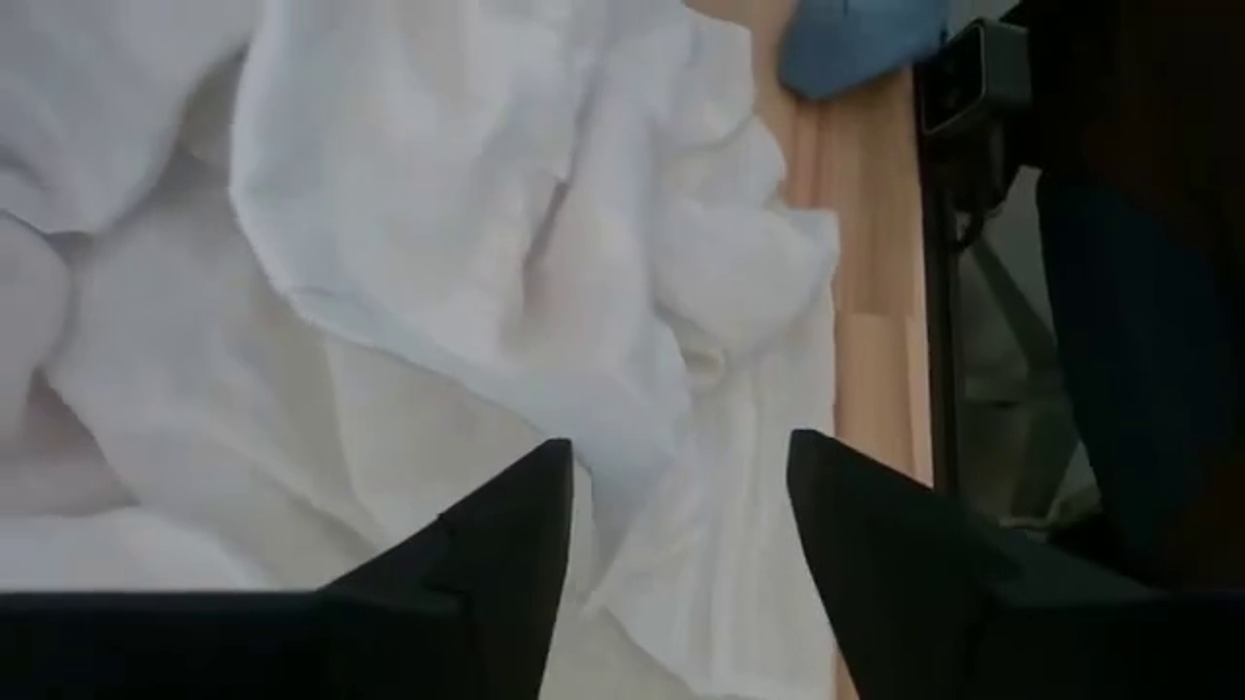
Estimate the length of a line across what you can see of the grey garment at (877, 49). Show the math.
Actual size ≈ 7.9 cm
Endpoints: (782, 49), (936, 49)
Size in pixels = 936 − 782 = 154 px
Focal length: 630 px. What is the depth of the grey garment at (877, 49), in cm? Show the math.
Depth = focal length × actual size / size in pixels = 630 × 7.9 / 154 = 32.3 cm
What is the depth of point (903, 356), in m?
0.33
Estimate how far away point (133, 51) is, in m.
0.20
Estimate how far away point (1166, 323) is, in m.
0.58
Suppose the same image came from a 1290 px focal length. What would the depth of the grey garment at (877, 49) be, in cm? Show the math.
Depth = focal length × actual size / size in pixels = 1290 × 7.9 / 154 = 66.2 cm
